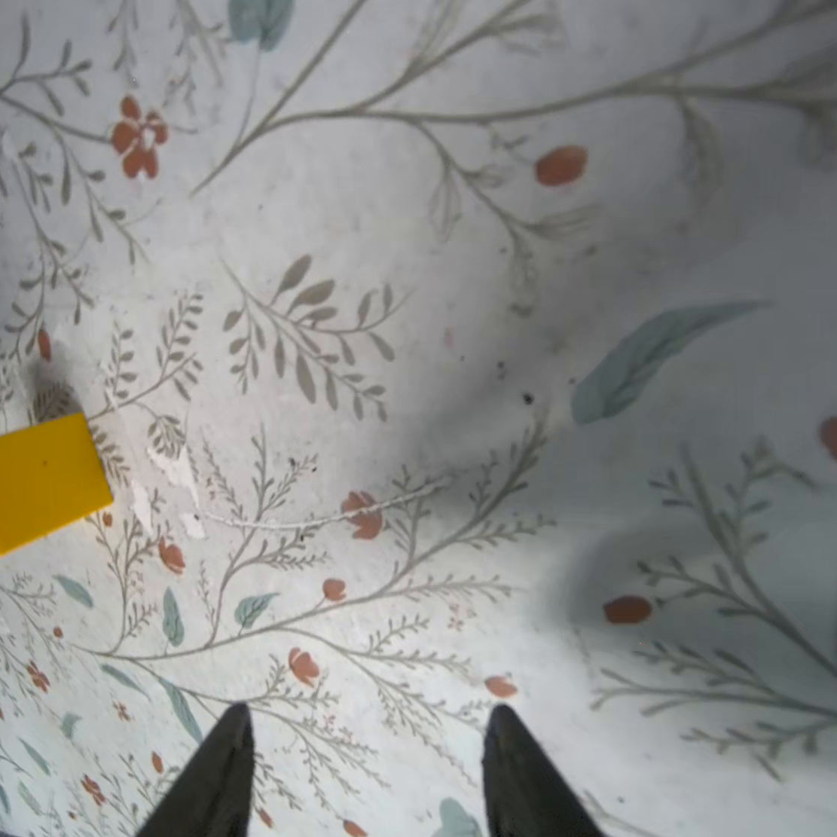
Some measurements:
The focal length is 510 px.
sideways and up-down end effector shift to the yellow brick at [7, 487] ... Left 11.1 centimeters, up 0.9 centimeters
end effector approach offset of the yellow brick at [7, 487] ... 6.7 centimeters
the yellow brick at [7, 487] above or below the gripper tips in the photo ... Above
